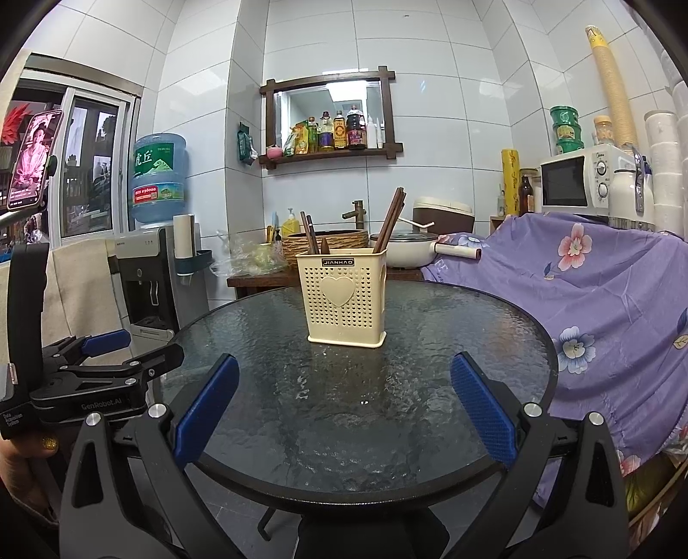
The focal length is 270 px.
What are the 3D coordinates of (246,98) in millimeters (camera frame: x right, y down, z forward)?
(-517, -947, 1099)

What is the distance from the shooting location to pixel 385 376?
344 millimetres

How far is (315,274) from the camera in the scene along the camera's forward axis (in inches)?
16.70

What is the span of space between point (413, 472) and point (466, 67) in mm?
1846

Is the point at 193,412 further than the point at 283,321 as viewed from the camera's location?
No

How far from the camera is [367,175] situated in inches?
52.75

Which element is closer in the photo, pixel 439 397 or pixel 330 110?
pixel 439 397

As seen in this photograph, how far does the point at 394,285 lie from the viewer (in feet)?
2.666

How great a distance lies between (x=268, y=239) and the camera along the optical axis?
4.585ft

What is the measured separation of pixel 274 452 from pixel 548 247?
1010 mm

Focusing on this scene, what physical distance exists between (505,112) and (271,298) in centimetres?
162.6

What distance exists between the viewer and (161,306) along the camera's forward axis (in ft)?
2.919

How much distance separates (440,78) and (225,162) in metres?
1.272

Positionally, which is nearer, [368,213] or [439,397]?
[439,397]

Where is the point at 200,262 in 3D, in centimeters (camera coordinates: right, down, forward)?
(-57.7, -6.0, 95.4)

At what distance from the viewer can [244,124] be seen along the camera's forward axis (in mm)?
1129

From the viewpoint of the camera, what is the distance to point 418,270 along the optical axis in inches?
39.08
